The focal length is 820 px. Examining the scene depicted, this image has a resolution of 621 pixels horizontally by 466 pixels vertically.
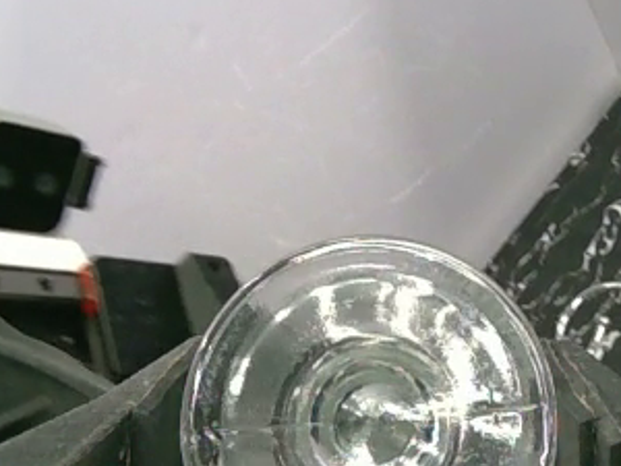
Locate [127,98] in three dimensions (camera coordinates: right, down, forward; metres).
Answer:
(-0.153, -0.114, 0.723)

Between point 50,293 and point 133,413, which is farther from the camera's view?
point 50,293

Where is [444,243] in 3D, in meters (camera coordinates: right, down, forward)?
(0.158, 0.013, 0.951)

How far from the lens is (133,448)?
0.346 feet

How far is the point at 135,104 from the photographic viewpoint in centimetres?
72.9

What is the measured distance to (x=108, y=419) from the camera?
4.09 inches

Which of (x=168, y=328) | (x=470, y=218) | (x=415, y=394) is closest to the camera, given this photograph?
(x=415, y=394)

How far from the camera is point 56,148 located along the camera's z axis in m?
0.33

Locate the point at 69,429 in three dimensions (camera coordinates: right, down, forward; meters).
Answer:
(-0.028, 0.024, 0.101)

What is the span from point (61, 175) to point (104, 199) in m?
0.41

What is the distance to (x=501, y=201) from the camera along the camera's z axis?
3.217 feet

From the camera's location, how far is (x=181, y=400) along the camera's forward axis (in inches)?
4.94

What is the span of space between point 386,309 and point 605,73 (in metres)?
1.01

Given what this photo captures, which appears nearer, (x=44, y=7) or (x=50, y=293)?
(x=50, y=293)

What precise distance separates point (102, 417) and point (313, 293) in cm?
3.6

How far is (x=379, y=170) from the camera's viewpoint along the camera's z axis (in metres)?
0.88

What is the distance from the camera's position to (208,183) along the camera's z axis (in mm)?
780

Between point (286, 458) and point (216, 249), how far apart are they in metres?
0.69

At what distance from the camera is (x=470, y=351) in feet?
0.40

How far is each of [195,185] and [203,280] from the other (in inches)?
17.71

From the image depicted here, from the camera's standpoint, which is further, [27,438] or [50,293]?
[50,293]

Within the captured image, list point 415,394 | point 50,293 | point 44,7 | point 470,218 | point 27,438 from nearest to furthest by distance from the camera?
point 27,438, point 415,394, point 50,293, point 44,7, point 470,218
